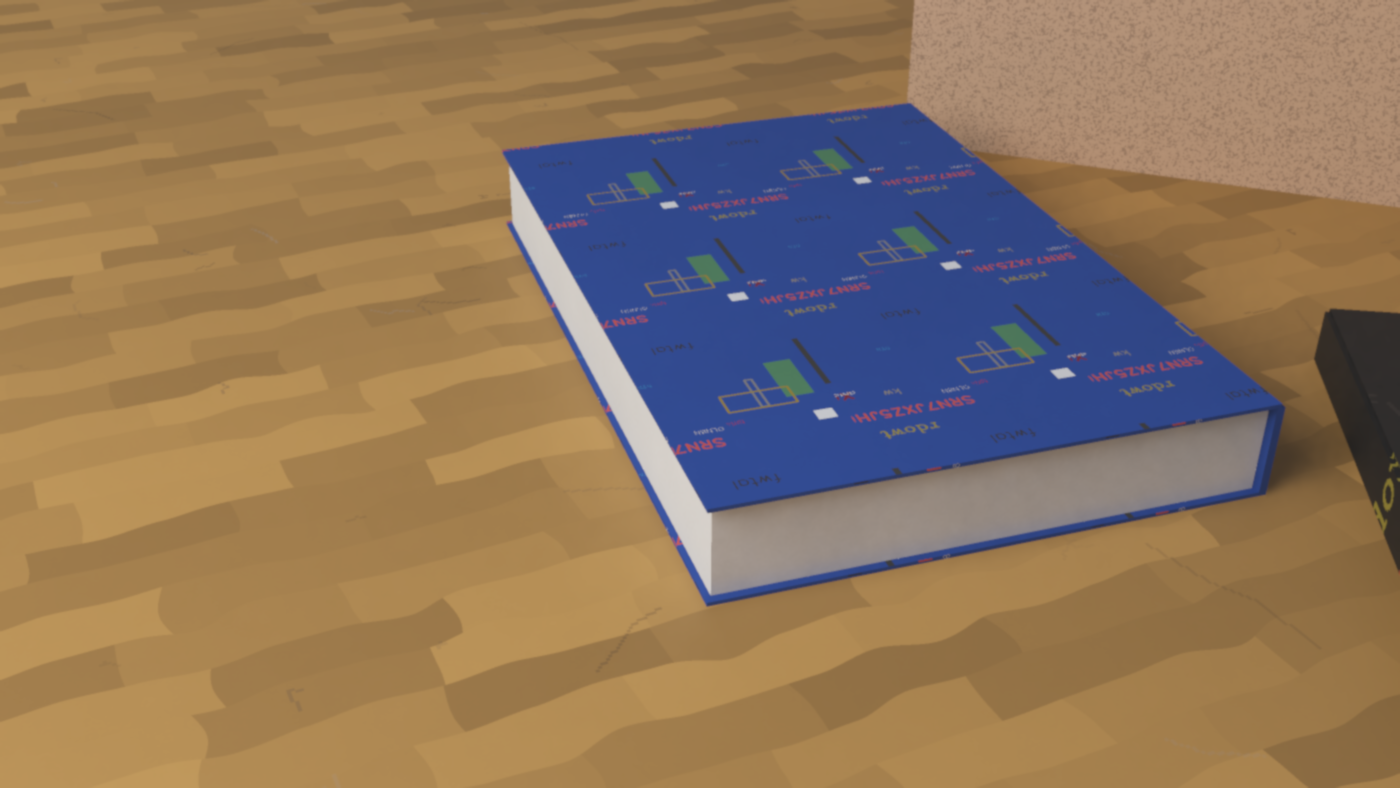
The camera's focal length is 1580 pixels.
Ranking the book @ (867, 350) and pixel (1002, 736) by distance from the camera, which comes out farther?
the book @ (867, 350)

Ranking pixel (1135, 446) and pixel (842, 133) by distance from the camera, which comes out farther?
pixel (842, 133)

Ranking pixel (677, 747) and pixel (1309, 9) by distance from the camera, which comes out farther?
pixel (1309, 9)

Ranking pixel (1267, 180) and pixel (696, 222) by distance from the camera, which comes out farther?
pixel (1267, 180)

Determine the distance from the book @ (867, 350) to pixel (677, 747). In cm, please.
11.4 cm

